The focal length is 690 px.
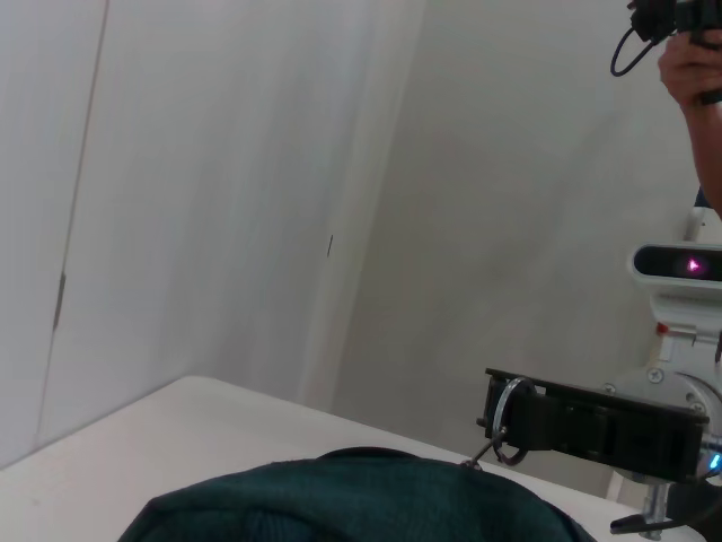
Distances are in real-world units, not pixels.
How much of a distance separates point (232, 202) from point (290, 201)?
0.191 meters

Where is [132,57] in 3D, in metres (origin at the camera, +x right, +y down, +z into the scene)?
(-0.164, -0.162, 0.515)

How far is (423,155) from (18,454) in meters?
1.171

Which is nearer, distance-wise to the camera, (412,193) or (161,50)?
(161,50)

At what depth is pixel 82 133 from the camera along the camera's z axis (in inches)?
18.98

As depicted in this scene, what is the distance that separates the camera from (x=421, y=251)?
1554 mm

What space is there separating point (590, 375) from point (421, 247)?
1.529 ft

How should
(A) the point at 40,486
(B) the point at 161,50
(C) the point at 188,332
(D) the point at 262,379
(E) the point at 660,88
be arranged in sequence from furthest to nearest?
1. (E) the point at 660,88
2. (D) the point at 262,379
3. (C) the point at 188,332
4. (B) the point at 161,50
5. (A) the point at 40,486

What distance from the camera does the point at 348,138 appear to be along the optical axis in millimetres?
1143

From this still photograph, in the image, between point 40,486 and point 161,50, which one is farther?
point 161,50

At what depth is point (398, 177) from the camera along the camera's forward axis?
154.5 centimetres

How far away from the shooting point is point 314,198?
1.044m

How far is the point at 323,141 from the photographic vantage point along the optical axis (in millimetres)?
1013

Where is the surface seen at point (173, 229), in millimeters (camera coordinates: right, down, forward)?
(-168, -42, 641)

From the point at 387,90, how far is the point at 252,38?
67.6 centimetres

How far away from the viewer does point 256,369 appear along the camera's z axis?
991 mm

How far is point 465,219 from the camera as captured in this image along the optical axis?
1532 millimetres

